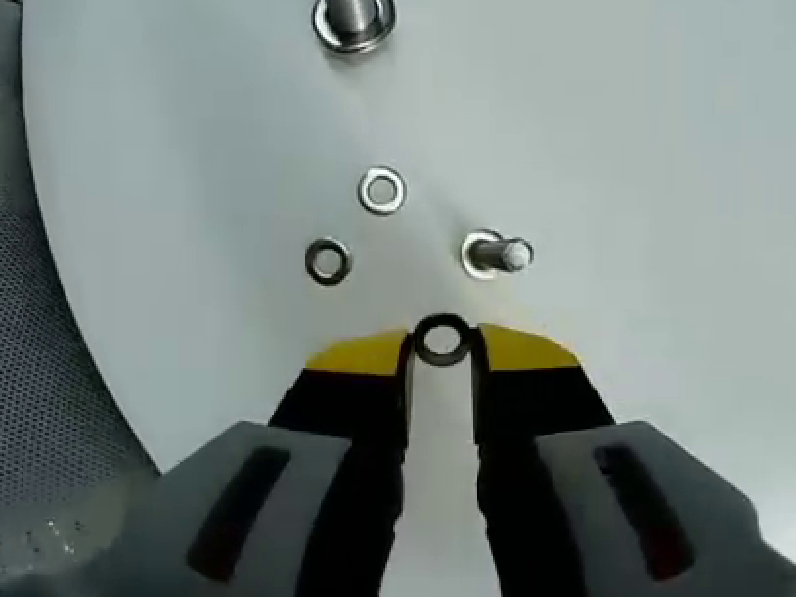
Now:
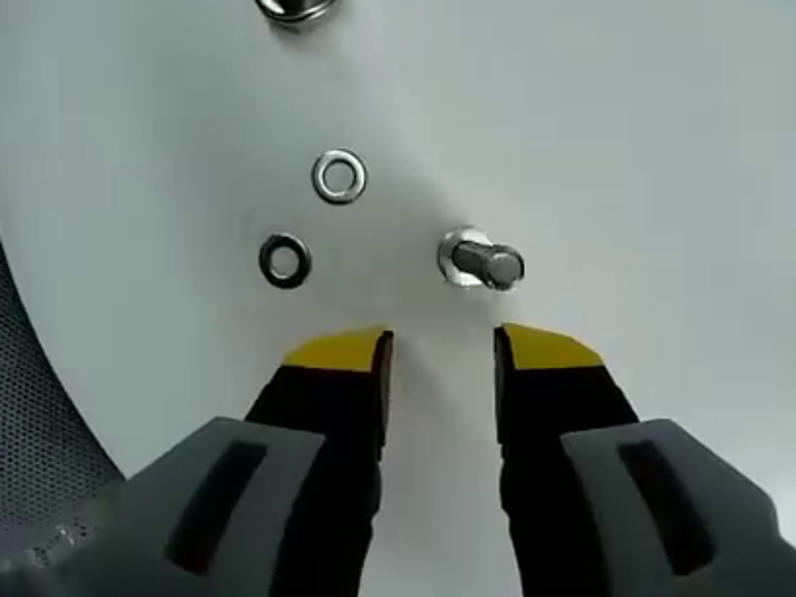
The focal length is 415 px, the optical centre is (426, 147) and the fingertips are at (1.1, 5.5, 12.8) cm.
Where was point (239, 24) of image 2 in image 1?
[293, 50]
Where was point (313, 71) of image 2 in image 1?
[362, 97]
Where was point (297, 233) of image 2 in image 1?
[340, 237]
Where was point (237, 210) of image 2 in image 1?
[283, 219]
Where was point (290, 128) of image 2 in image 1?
[337, 148]
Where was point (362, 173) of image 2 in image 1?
[402, 189]
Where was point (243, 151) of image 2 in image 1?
[294, 165]
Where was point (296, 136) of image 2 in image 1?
[343, 155]
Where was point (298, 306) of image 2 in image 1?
[338, 301]
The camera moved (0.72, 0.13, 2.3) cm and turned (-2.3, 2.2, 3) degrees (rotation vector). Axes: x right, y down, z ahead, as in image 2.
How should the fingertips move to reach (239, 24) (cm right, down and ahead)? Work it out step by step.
In image 1: (293, 50)
Lens distortion: too large to triangulate
Depth: about 15.4 cm
Right of the camera: about -7.8 cm
Down from the camera: about -5.1 cm
From the fingertips = (right, down, depth) - fingertips = (-7.8, -5.1, 15.4) - (1.1, 5.5, 12.8) = (-8.9, -10.6, 2.6) cm
Would closing now pinch that exact spot? no
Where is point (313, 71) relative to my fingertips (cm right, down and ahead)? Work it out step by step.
In image 1: (362, 97)
Lens distortion: too large to triangulate
Depth: about 15.2 cm
Right of the camera: about -4.3 cm
Down from the camera: about -2.9 cm
From the fingertips = (right, down, depth) - fingertips = (-4.3, -2.9, 15.2) - (1.1, 5.5, 12.8) = (-5.4, -8.4, 2.4) cm
Would closing now pinch that exact spot? no
